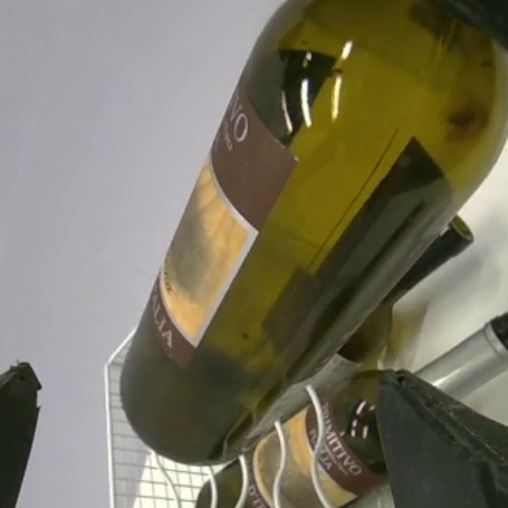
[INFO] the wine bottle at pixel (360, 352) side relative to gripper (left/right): Right.
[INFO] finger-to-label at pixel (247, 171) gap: 0.063 m.
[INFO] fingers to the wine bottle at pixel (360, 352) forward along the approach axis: 0.177 m.
